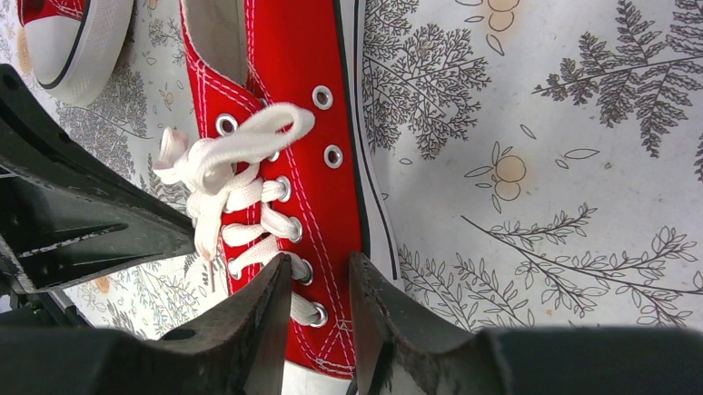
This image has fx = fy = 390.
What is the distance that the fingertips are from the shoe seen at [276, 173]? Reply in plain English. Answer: Measured from the fingertips, the shoe seen at [276, 173] is 36 millimetres away.
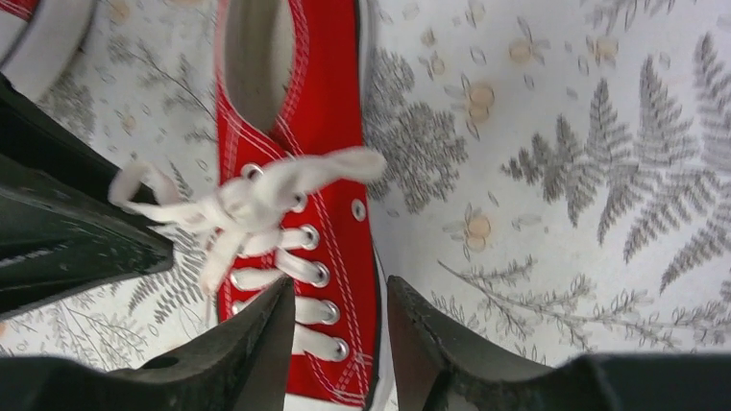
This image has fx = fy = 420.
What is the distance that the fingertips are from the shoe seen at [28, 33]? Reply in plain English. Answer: Measured from the fingertips, the shoe seen at [28, 33] is 230 millimetres away.
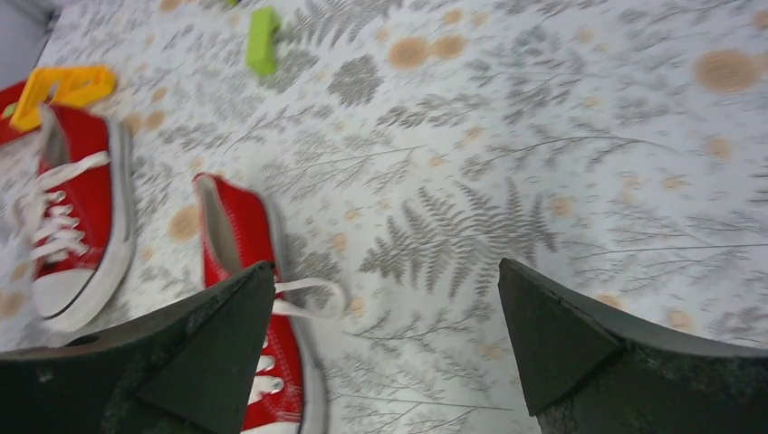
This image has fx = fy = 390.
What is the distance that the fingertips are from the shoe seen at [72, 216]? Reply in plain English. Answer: Measured from the fingertips, the shoe seen at [72, 216] is 402 millimetres away.
